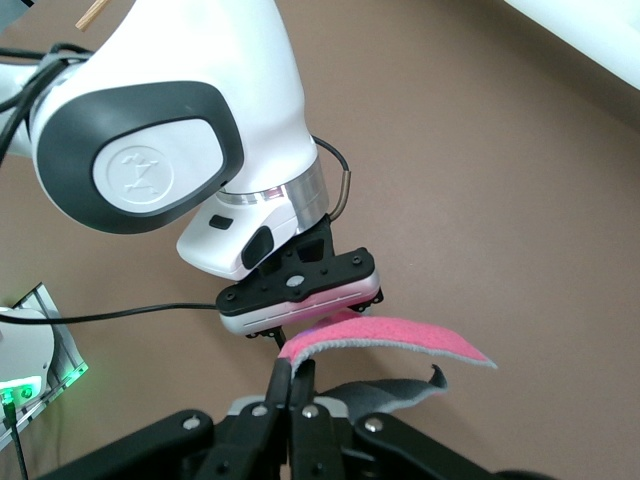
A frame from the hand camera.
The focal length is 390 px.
Which sits in front relative to the camera, pixel (574, 419) or pixel (120, 298)?
pixel (574, 419)
What's the as-the-crow-flies distance from pixel (34, 454) to pixel (82, 433)?
9.5 cm
please estimate depth for pixel (151, 161)
19.5 cm
I want to know how far pixel (82, 433) is from the camera.
63.0 cm
What's the camera's distance to pixel (569, 250)?
52.7 cm
How far away from the viewer does pixel (34, 454) sit?
64.1 cm
